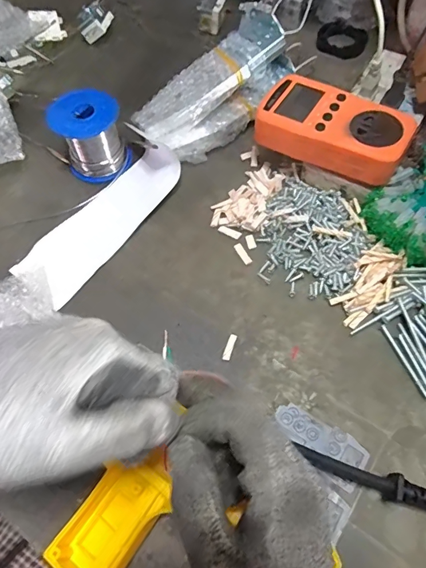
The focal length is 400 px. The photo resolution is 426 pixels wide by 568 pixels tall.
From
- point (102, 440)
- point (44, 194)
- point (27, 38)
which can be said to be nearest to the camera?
point (102, 440)

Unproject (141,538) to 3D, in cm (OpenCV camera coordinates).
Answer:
(-4.6, 16.4, 26.1)

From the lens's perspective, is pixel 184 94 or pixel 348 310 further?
pixel 184 94

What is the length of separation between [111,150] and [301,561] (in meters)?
0.35

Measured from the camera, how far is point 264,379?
1.021 ft

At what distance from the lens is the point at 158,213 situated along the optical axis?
381 mm

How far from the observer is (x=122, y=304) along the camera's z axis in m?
0.34

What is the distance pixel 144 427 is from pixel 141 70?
450mm

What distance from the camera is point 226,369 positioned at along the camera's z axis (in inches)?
12.40

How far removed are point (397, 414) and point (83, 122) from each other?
1.165ft

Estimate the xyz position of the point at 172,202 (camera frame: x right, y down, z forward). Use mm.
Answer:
(-39, -78, 387)

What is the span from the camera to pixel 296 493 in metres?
0.18

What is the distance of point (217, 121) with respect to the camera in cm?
40.6

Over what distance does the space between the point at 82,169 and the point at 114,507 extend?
0.31 metres

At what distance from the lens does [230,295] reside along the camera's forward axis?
34.4 cm

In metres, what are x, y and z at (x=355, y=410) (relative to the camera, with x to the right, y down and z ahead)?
(0.106, 0.094, 0.299)

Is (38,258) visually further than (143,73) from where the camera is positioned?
No

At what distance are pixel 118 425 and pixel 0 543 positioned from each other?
33.8cm

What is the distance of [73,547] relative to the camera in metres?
0.26

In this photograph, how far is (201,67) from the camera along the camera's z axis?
41.4cm

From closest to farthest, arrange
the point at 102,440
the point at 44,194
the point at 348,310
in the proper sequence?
the point at 102,440, the point at 348,310, the point at 44,194

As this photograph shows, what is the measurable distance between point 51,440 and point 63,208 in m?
0.28

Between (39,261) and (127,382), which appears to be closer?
(127,382)
